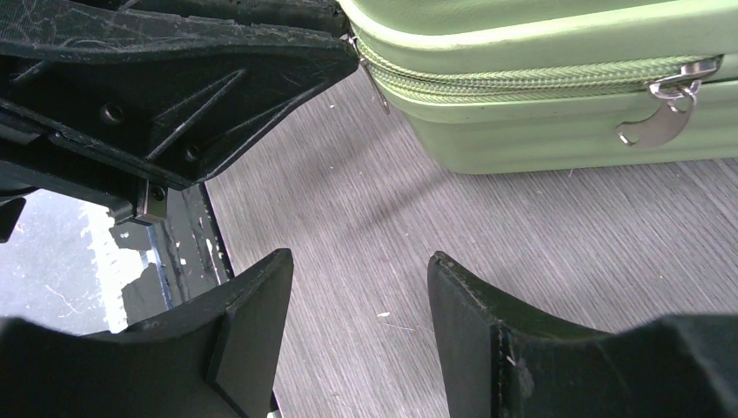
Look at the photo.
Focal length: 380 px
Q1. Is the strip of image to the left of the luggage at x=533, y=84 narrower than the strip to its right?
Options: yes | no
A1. no

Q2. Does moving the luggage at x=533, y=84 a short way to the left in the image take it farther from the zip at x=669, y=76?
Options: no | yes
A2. yes

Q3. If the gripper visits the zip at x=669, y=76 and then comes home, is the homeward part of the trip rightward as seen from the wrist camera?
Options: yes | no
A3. no

